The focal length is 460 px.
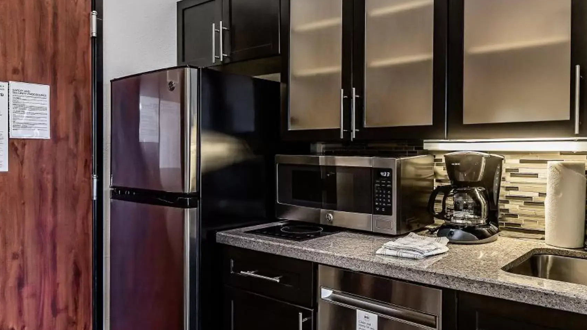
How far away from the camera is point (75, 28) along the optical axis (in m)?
2.32

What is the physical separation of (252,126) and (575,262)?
56.4 inches

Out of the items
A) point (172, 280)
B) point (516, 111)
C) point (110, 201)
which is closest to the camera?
point (516, 111)

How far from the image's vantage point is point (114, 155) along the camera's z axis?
228 centimetres

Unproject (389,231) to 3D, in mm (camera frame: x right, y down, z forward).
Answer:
(388, 269, 1814)

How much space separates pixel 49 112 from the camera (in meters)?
2.21

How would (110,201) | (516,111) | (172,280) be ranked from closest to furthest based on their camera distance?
(516,111) → (172,280) → (110,201)

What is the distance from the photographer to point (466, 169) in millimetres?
1768

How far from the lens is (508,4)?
1.55 metres

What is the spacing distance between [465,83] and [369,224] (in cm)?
67

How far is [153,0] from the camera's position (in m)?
2.70

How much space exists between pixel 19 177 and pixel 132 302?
29.3 inches

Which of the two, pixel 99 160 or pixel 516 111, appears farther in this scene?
pixel 99 160

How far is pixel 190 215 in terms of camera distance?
192 cm

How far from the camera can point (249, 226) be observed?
215 cm

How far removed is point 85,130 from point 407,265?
67.7 inches

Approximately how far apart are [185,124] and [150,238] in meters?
0.55

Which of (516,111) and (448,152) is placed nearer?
(516,111)

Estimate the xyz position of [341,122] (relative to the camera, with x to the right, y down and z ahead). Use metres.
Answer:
(0.22, -0.18, 2.01)

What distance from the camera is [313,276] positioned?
5.38 feet

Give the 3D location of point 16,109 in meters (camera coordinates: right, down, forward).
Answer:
(-1.20, -0.24, 2.11)

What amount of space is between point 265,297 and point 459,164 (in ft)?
3.03

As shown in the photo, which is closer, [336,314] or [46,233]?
[336,314]
